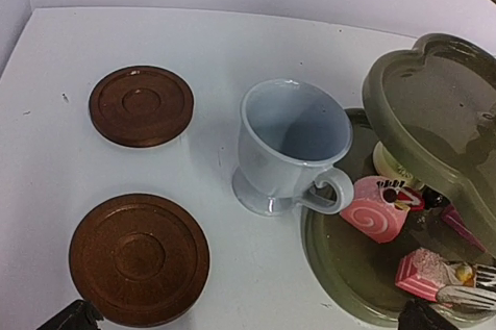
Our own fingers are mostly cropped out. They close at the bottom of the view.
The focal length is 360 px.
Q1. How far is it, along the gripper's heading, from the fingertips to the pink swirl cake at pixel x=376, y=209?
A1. 17.3 centimetres

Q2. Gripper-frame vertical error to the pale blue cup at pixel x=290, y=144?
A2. 4.8 centimetres down

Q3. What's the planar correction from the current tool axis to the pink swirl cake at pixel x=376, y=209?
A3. 10.7 centimetres right / 8.6 centimetres down

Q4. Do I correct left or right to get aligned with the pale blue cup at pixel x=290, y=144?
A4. Right

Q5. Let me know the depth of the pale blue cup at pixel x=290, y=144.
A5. 31.6 centimetres

